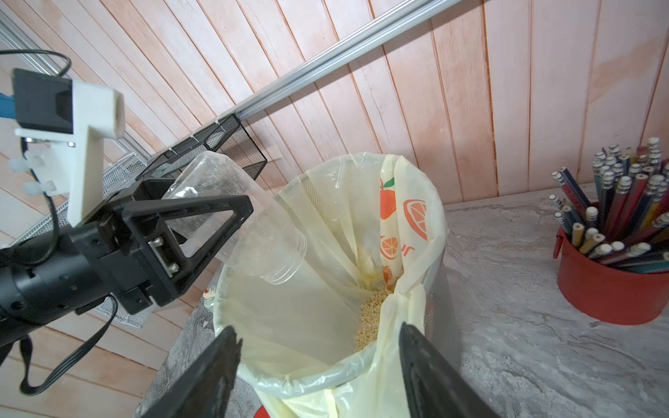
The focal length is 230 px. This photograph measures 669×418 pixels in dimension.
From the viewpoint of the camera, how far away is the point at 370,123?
509 millimetres

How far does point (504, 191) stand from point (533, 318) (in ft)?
0.87

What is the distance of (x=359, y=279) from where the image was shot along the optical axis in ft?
1.39

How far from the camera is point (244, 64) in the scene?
0.49 m

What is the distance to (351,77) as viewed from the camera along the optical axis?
0.46 meters

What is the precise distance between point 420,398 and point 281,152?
59.0cm

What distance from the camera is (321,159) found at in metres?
0.60

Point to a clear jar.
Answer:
(260, 234)

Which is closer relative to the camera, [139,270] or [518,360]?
[139,270]

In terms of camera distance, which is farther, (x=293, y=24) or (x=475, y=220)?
(x=475, y=220)

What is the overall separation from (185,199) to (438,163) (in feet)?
1.68

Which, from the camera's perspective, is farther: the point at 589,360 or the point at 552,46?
the point at 552,46

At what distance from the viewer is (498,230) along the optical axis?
0.45m

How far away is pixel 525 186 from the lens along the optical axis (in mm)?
485

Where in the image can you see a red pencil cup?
(612, 290)

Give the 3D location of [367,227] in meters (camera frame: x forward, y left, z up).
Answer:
(0.385, -0.076, -0.033)

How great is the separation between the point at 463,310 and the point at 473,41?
0.40 metres

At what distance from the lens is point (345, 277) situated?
41.3 cm

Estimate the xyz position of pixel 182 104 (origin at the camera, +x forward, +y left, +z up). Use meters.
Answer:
(0.598, 0.355, 0.242)
